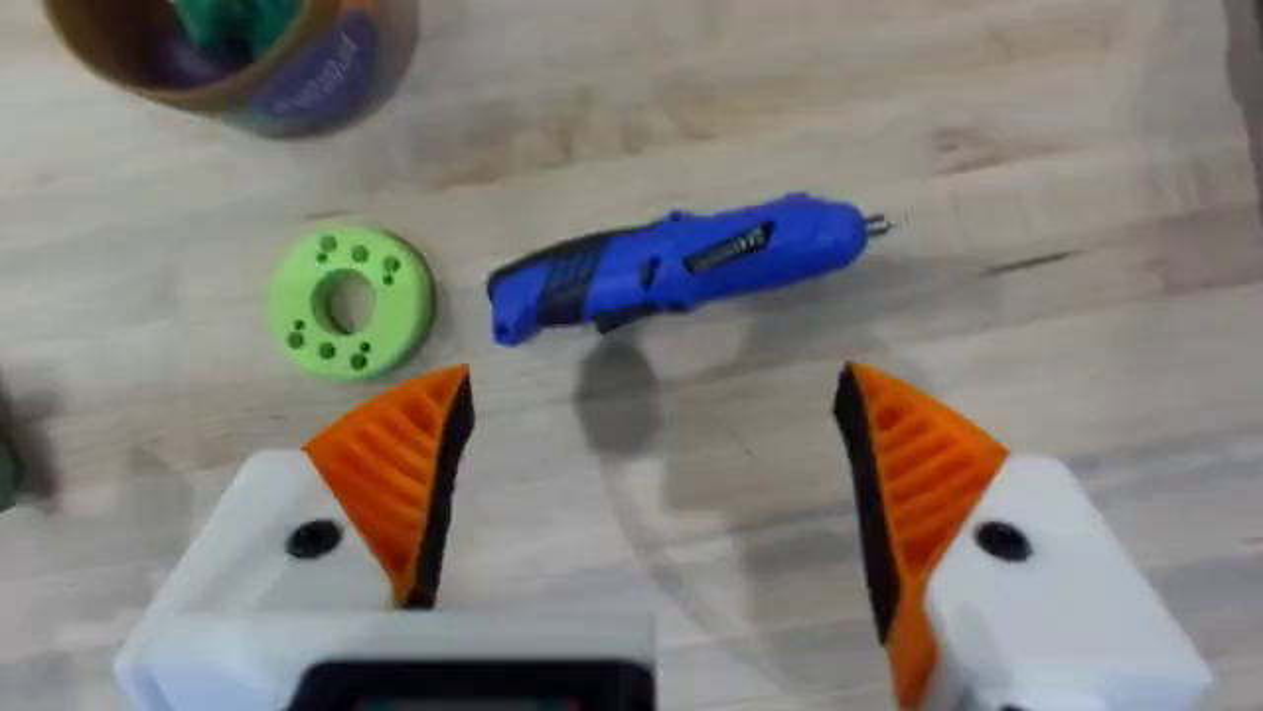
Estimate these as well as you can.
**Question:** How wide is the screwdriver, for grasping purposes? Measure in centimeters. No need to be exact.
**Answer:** 5 centimetres

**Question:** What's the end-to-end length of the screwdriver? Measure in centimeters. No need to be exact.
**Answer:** 20 centimetres

